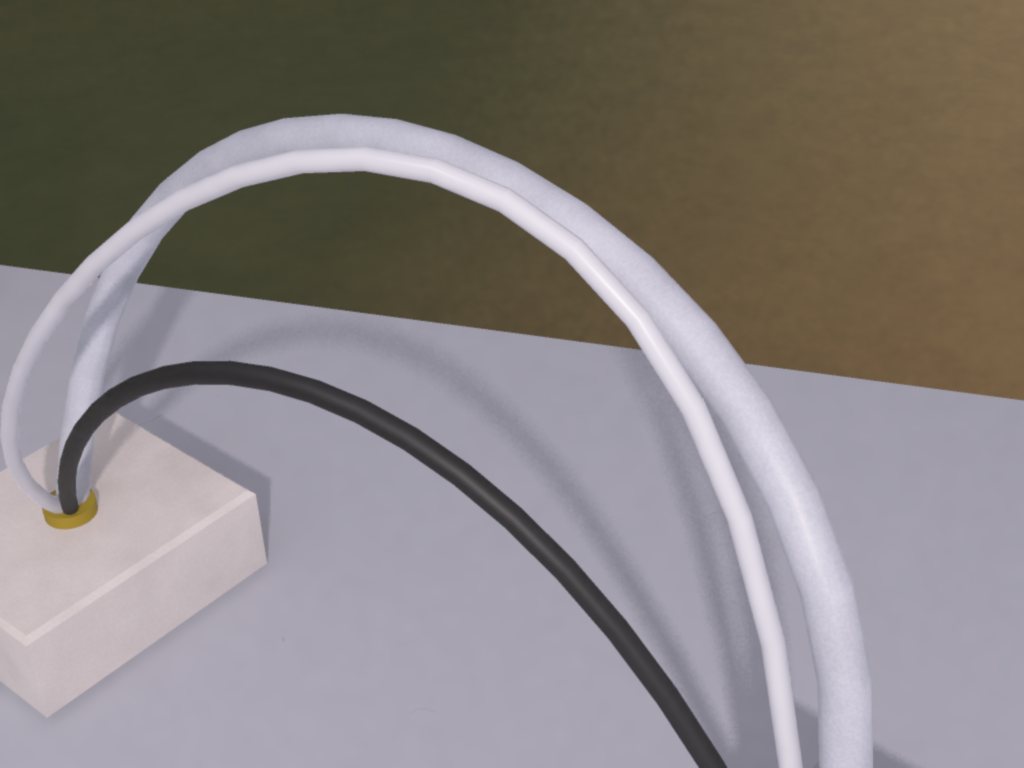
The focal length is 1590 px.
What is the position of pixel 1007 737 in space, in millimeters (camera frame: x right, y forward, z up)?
(162, 522, -116)

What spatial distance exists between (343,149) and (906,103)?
8.199 ft

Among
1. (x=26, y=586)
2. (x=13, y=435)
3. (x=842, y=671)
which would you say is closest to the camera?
(x=842, y=671)

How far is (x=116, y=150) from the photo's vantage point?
2.682 meters

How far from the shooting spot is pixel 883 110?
270.0 centimetres

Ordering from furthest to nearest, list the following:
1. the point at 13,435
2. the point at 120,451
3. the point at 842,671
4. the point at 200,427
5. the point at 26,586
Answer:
the point at 200,427, the point at 120,451, the point at 26,586, the point at 13,435, the point at 842,671

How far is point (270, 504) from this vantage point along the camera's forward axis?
0.634 m

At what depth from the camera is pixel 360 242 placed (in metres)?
2.400

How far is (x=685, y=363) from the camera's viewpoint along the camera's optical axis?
0.355 meters

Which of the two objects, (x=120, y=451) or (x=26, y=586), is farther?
(x=120, y=451)

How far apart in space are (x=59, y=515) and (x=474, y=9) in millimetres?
2682

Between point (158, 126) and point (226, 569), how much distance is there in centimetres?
228.2

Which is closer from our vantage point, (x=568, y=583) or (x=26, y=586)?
(x=568, y=583)

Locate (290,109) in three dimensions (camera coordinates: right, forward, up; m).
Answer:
(-0.388, 2.788, 0.481)

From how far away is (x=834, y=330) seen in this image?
215.9 cm

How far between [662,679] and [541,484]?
0.276 metres

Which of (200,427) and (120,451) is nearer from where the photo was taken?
(120,451)

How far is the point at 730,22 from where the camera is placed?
119.34 inches

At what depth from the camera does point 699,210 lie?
2442mm

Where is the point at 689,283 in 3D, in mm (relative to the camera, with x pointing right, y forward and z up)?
(253, 2271, 143)

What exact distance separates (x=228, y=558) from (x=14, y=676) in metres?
0.085

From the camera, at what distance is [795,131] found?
2.648 metres

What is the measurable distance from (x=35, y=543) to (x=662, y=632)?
22.4 cm
